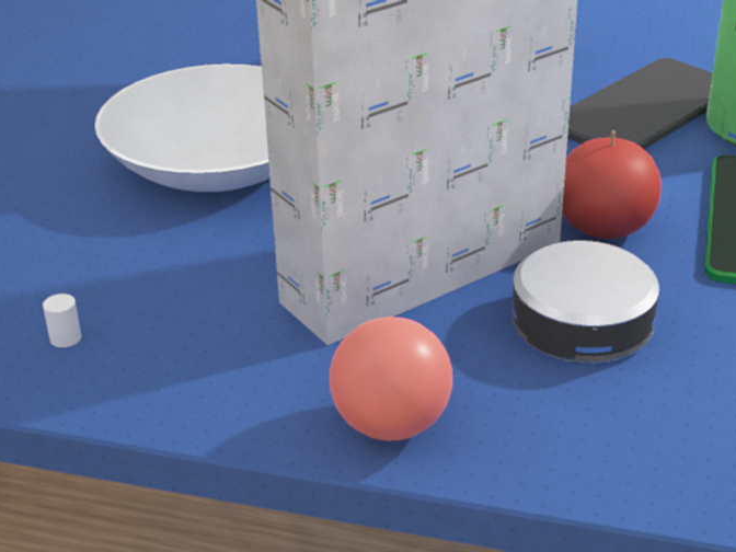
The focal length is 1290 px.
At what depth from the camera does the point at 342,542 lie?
146.4cm

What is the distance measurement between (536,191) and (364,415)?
0.22 m

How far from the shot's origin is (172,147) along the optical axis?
37.80 inches

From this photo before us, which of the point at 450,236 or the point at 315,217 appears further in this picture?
the point at 450,236

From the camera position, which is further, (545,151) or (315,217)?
(545,151)

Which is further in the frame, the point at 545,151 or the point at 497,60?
the point at 545,151

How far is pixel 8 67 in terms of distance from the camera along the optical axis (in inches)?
42.91

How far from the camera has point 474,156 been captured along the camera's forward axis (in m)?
0.76

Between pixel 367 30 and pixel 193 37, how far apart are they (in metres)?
0.49

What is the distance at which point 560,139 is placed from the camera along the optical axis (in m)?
0.80

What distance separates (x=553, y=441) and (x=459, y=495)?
2.59 inches

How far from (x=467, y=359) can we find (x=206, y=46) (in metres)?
0.48

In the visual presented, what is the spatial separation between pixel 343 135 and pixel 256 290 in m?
0.16

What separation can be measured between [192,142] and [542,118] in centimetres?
30.1

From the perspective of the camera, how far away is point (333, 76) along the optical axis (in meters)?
0.67

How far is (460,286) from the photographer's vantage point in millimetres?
808

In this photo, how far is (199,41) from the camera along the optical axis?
3.696 ft

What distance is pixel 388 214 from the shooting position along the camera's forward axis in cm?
74.2

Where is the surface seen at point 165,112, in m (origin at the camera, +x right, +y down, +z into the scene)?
(-0.152, -0.124, 0.977)

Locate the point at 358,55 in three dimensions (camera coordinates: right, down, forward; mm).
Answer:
(-5, -115, 675)

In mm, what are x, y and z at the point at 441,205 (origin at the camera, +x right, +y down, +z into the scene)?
(44, -42, 764)
